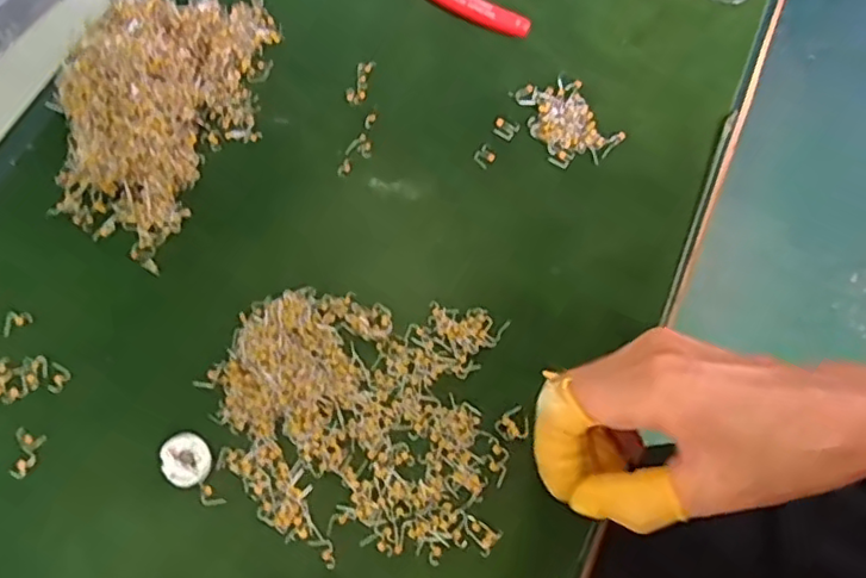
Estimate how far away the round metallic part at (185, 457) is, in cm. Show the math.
Edge pixels: (185, 432), (185, 489)
Actual size ~ 2.7 cm
Size in pixels = 489 - 432 = 57 px
Focal length ~ 690 px
Depth = focal length * actual size / size in pixels = 690 * 2.7 / 57 = 32.7 cm
